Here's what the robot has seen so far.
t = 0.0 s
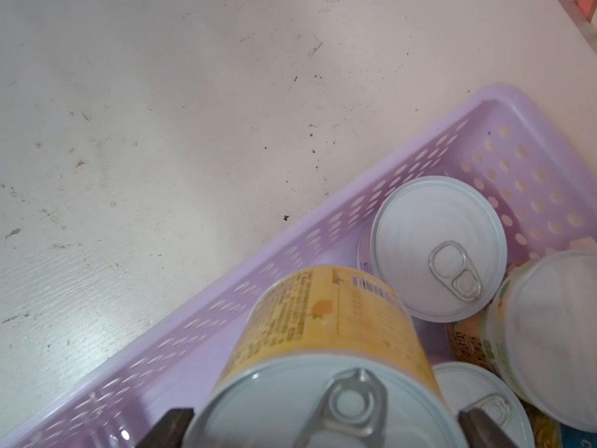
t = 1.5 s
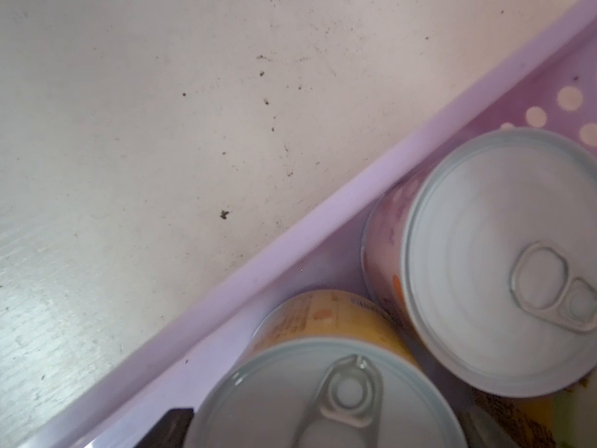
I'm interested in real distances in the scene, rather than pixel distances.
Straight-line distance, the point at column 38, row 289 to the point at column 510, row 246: 17.8 cm.
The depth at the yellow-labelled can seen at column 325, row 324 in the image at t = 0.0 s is 9.6 cm.
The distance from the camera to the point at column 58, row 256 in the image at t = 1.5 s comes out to 15.0 cm.
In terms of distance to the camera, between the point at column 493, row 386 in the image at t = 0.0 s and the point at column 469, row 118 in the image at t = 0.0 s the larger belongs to the point at column 469, row 118 in the image at t = 0.0 s.
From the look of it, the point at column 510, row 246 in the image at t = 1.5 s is 8.8 cm from the camera.
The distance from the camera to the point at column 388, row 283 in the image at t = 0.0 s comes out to 17.5 cm.
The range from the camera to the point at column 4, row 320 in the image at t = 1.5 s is 14.7 cm.
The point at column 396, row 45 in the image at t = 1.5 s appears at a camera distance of 16.7 cm.
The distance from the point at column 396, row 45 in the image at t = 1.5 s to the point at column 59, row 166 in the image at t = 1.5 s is 16.2 cm.
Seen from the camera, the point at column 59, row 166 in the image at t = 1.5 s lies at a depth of 15.4 cm.
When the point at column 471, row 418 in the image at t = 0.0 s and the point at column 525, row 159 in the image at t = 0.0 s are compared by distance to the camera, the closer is the point at column 471, row 418 in the image at t = 0.0 s.
